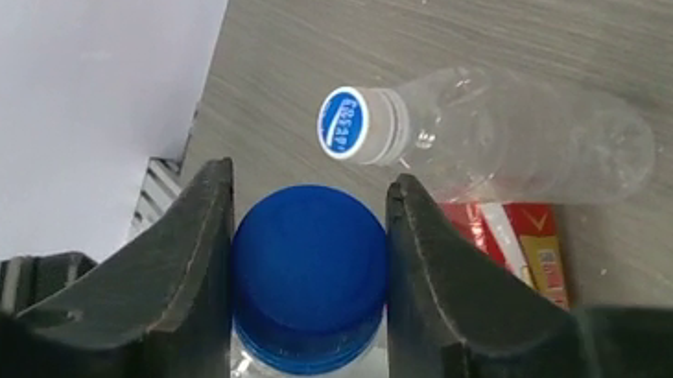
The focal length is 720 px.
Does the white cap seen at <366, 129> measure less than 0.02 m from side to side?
No
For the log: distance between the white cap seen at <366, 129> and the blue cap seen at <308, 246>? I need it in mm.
150
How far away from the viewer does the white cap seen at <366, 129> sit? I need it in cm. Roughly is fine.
28
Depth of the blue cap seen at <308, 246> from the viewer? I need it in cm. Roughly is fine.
13
